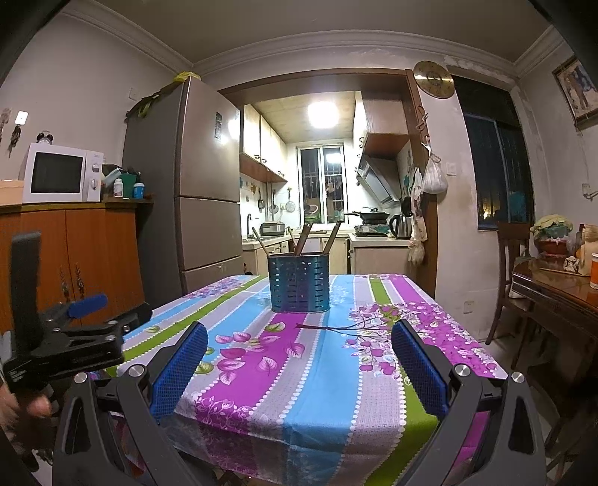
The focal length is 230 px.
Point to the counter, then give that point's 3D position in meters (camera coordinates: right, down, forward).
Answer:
(325, 378), at (0.038, 0.171, 0.285)

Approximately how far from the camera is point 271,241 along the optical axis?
2.403 meters

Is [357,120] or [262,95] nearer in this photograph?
[262,95]

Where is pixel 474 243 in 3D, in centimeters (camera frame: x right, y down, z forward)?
(125.0, -8.0, 128.8)

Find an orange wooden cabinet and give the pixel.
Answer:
(75,262)

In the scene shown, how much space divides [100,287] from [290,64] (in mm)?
1938

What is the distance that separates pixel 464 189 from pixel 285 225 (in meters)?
2.805

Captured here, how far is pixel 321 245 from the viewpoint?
326.0 cm

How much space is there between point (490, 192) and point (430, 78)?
990mm

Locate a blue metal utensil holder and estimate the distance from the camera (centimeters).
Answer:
(299,283), 54.4 centimeters

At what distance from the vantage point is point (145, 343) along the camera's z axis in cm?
36.9

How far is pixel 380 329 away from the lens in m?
0.420

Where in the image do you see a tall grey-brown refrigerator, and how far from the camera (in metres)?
[202,187], 1.081 metres

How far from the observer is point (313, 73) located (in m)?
1.344

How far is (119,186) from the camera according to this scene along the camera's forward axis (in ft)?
2.577

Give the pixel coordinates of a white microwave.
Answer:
(62, 173)

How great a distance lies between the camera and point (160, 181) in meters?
0.975

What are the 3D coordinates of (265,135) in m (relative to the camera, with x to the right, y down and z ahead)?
(-0.406, -1.474, 2.553)

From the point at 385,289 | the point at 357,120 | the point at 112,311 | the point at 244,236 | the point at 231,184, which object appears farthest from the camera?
the point at 244,236

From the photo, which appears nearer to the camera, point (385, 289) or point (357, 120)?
point (385, 289)

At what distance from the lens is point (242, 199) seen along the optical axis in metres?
2.876

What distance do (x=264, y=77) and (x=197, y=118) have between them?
0.856 m
